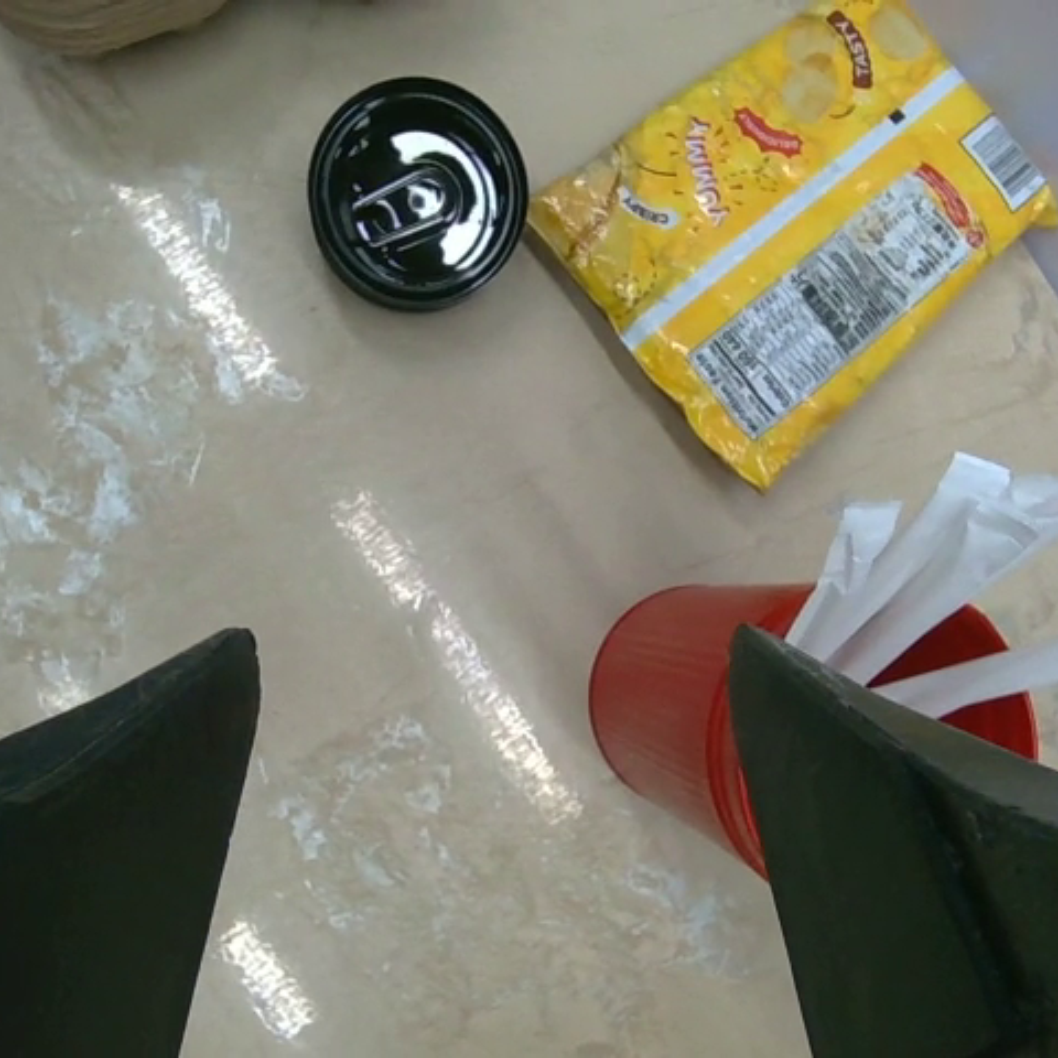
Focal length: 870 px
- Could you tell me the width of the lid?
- 0.090 m
